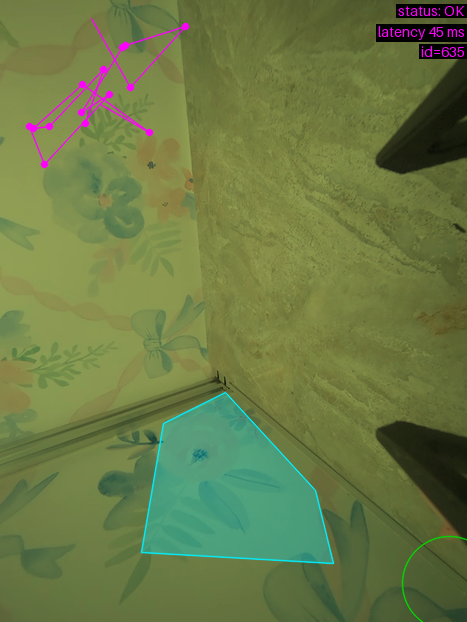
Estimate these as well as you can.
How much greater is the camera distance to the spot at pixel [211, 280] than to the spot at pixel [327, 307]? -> About 20.7 cm.
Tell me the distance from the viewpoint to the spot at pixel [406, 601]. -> About 25.6 cm.
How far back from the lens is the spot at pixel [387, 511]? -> It's roughly 25.4 cm from the lens.
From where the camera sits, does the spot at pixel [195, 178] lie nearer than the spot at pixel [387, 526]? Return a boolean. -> False
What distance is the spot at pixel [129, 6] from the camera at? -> Approximately 38.8 cm.
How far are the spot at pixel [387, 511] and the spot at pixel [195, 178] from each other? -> Roughly 50.2 cm.
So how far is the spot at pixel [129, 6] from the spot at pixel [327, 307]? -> It's about 55.1 cm.
